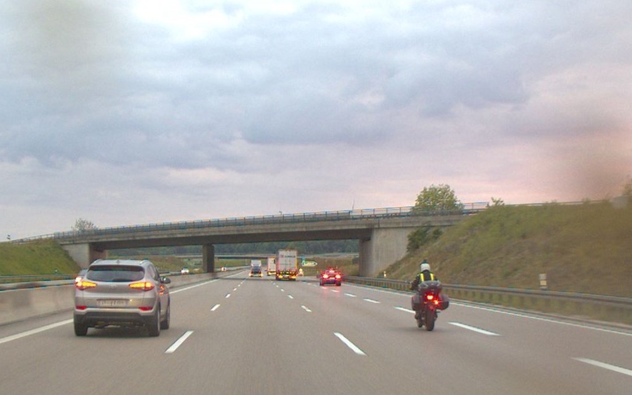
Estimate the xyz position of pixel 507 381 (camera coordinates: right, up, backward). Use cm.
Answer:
(276, -253, -1463)

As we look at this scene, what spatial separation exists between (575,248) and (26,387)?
151 feet

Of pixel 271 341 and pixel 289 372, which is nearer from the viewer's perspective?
pixel 289 372

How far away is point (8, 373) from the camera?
15011mm

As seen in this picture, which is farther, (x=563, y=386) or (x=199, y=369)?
(x=199, y=369)

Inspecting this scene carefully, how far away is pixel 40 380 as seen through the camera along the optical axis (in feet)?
45.9

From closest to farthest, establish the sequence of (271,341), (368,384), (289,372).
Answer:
1. (368,384)
2. (289,372)
3. (271,341)

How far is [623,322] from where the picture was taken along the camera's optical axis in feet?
103

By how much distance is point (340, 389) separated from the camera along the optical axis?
44.2 ft

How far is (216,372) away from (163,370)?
3.19ft

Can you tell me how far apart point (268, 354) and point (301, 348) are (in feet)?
4.77

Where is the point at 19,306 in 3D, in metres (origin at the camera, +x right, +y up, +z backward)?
(-8.14, -2.85, -27.36)

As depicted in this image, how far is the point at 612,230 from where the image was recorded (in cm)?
5243

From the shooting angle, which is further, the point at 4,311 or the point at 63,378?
the point at 4,311

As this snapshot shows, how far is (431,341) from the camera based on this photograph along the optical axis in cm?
2270

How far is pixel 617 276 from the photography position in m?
43.4

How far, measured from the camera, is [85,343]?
21059 millimetres

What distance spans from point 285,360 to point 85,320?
4.24m

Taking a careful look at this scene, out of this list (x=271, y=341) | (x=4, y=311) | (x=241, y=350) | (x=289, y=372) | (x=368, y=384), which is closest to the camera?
(x=368, y=384)

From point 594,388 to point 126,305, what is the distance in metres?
9.33

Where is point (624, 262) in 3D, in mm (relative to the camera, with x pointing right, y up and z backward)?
(13487, -2710, -44833)

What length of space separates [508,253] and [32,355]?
5634 cm

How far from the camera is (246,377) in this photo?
14.9 metres
